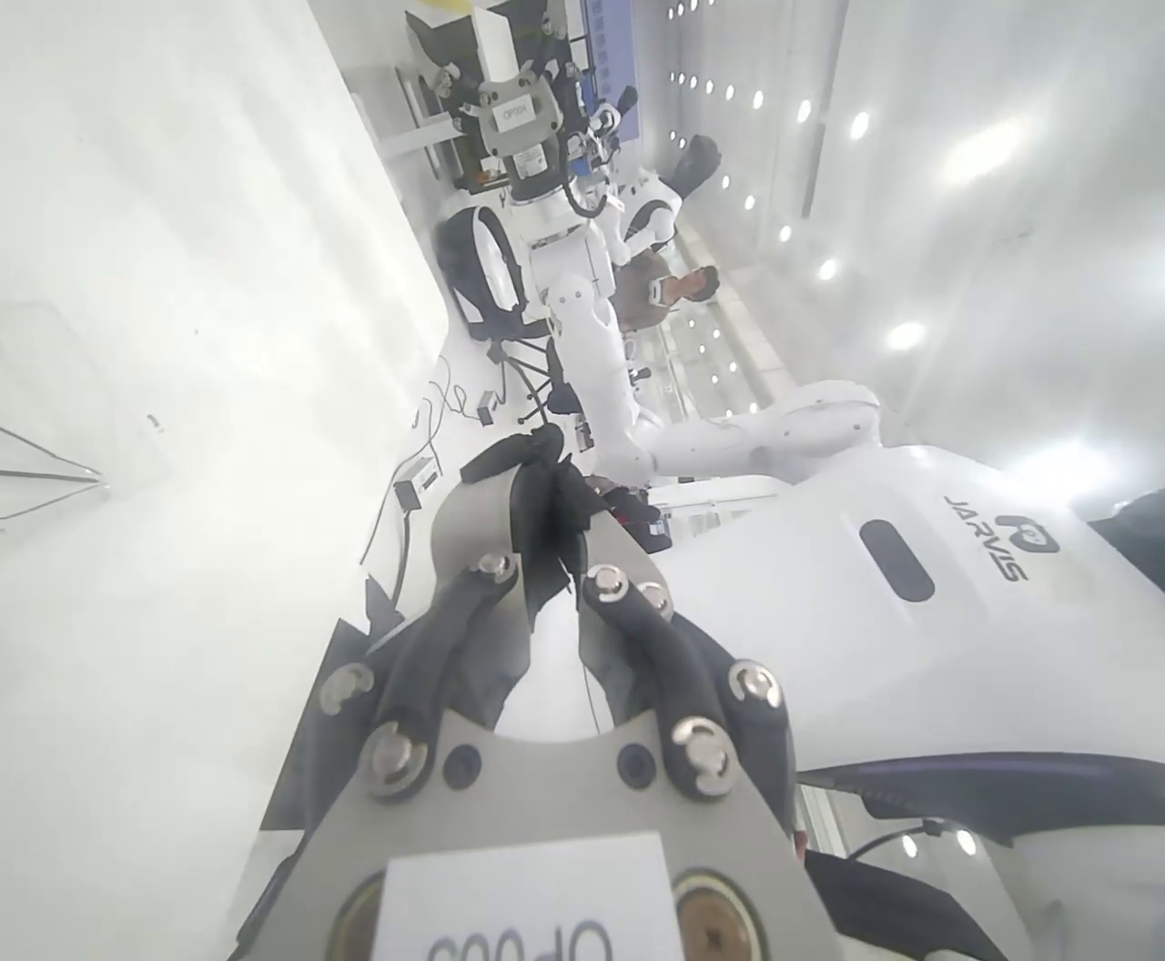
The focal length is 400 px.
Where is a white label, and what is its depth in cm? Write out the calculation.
Pixel: (592, 899)
Edge pixels: (383, 897), (672, 897)
Apparent span = 672 - 383 = 289 px
Physical span ≈ 3.4 cm
Distance from the camera = focal length · physical span / apparent span = 400 · 3.4 / 289 = 4.7 cm
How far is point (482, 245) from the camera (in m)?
2.169
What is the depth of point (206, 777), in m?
0.258
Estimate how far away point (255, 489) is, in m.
0.320
